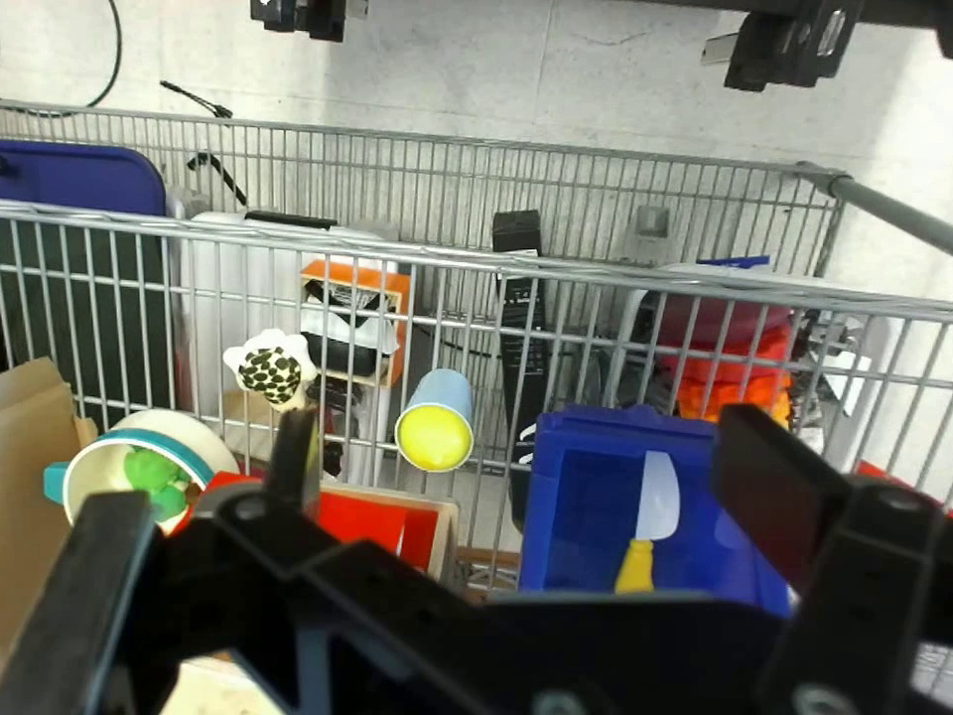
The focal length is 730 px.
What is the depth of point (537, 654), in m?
0.075
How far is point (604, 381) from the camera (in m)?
0.999
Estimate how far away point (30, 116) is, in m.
1.246
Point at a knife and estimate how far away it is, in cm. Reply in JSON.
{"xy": [658, 501], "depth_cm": 49.1}
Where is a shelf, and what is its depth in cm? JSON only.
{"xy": [449, 258], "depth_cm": 48.4}
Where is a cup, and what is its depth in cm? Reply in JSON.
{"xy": [438, 418], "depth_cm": 43.9}
